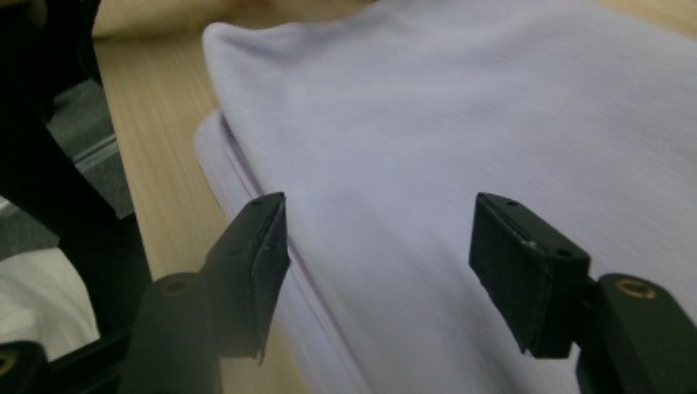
Operator: Is the point at column 300, row 87 nearer the camera than the point at column 101, row 281 is?
Robot: Yes.
Operator: What distance is there between the point at column 571, row 155 and the point at column 300, row 87?
Robot: 5.8 inches.
Operator: depth from camera for the point at column 36, row 309
Robot: 8.5 inches.
Operator: Is the point at column 571, row 155 further away from the camera than the point at column 401, row 76?
Robot: No.
Operator: is the point at column 28, row 25 more distant from the lens than the point at column 582, row 112
Robot: Yes.
